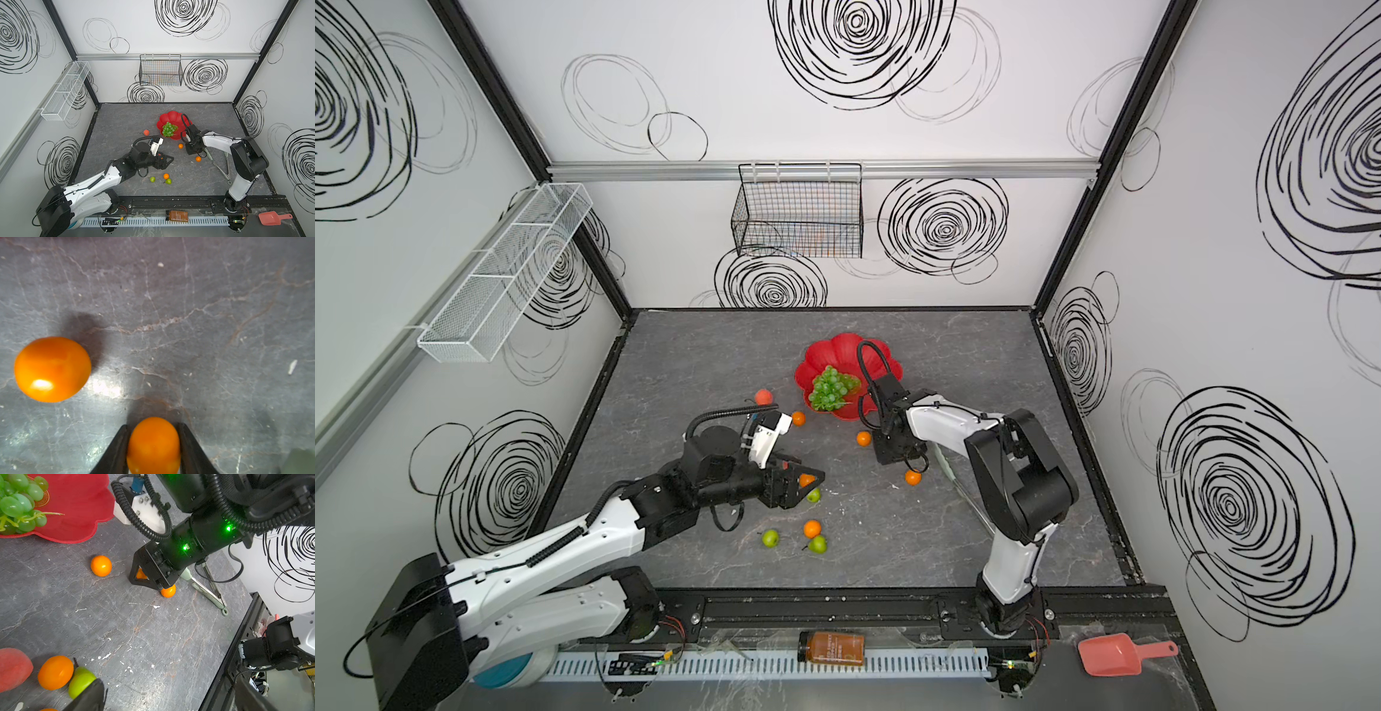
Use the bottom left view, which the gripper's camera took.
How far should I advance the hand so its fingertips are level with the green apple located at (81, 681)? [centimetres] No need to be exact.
About 6 cm.

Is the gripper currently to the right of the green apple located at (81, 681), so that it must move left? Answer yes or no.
yes

